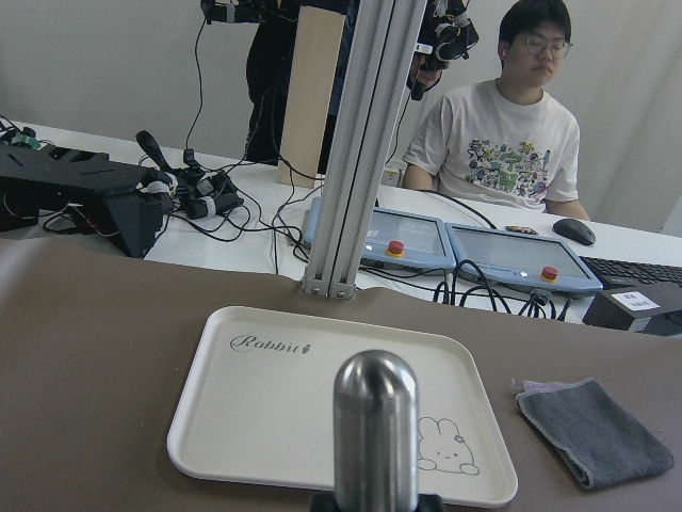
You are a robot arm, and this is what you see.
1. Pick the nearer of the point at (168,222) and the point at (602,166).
The point at (168,222)
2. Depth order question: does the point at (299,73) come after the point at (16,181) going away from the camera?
Yep
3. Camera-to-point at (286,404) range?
18.7 inches
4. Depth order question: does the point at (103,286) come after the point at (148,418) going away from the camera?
Yep
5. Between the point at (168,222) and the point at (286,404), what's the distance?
23.2 inches
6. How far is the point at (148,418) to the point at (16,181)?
19.4 inches
